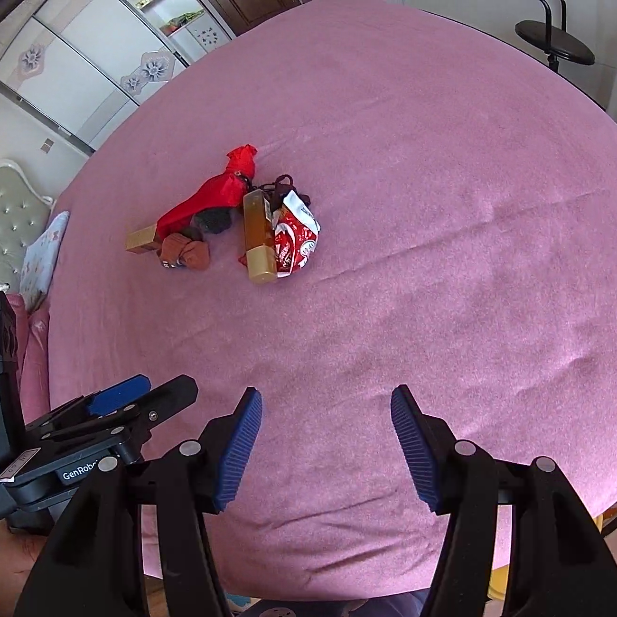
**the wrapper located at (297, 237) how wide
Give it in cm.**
It measures about 5.5 centimeters.

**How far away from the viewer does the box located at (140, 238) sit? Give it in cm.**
Maybe 46.8 centimeters.

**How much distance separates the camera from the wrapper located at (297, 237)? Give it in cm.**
31.5 centimeters from the camera.

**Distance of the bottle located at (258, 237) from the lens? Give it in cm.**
Close to 32.5 centimeters.

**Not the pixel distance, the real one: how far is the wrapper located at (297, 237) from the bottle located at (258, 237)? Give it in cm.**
Straight line: 4.7 centimeters.

